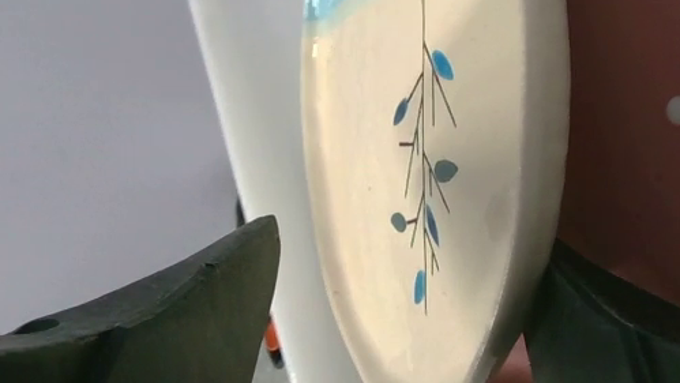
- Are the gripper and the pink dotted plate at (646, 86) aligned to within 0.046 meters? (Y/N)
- N.
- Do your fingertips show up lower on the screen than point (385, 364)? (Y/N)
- N.
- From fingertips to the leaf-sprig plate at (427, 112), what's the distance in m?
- 0.035 meters.
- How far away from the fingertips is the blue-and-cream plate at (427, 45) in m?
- 0.052 meters.
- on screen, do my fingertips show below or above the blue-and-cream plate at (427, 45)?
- Below.
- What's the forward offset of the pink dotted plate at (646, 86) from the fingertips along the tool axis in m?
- 0.009 meters.
